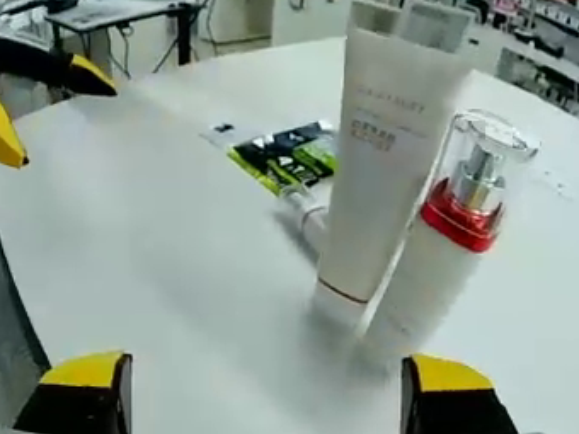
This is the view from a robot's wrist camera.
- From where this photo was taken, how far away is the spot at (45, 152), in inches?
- 15.1 in
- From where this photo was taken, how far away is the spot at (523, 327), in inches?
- 9.9 in
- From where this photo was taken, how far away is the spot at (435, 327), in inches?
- 7.1 in
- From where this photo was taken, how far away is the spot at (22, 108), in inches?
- 55.1 in
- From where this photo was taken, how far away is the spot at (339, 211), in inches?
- 7.9 in
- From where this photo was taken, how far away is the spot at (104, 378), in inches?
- 3.4 in
